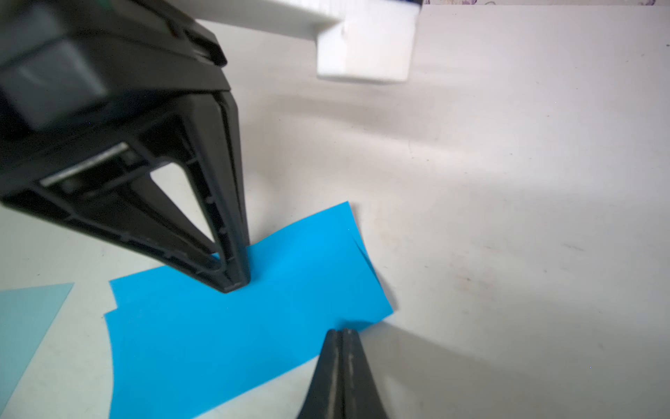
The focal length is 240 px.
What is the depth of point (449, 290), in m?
0.108
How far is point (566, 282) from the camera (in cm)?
10.4
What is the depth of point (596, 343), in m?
0.092
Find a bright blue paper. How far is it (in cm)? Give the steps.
Location: (201, 344)
Edges: (113, 362), (374, 275)
Size in the image = √((374 - 113)² + (362 - 275)²) = 275 px
Actual size ≈ 12.5 cm
Distance from the camera = focal length × actual size / size in the image = 240 × 12.5 / 275 = 10.9 cm
